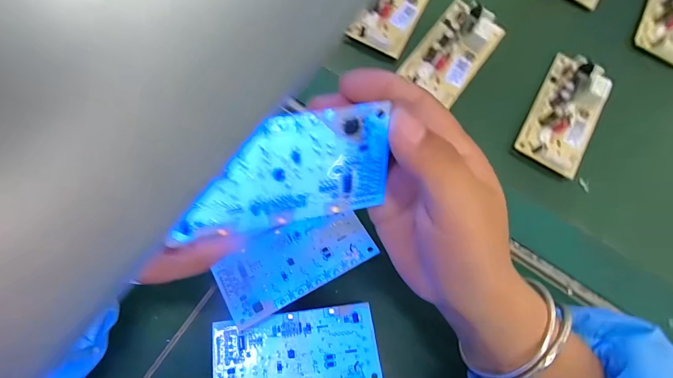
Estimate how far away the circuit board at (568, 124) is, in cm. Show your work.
Edge pixels: (591, 61), (543, 167)
Physical span ≈ 10.1 cm
Apparent span = √((591 - 543)² + (167 - 61)²) = 116 px
Focal length ≈ 360 px
Distance from the camera = focal length · physical span / apparent span = 360 · 10.1 / 116 = 31.3 cm
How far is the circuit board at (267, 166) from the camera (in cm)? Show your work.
Edge pixels: (173, 227), (387, 178)
Physical span ≈ 10.6 cm
Apparent span = √((387 - 173)² + (227 - 178)²) = 220 px
Distance from the camera = focal length · physical span / apparent span = 360 · 10.6 / 220 = 17.3 cm
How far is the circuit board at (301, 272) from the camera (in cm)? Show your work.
Edge pixels: (222, 297), (359, 219)
Physical span ≈ 11.5 cm
Apparent span = √((359 - 222)² + (297 - 219)²) = 158 px
Distance from the camera = focal length · physical span / apparent span = 360 · 11.5 / 158 = 26.2 cm
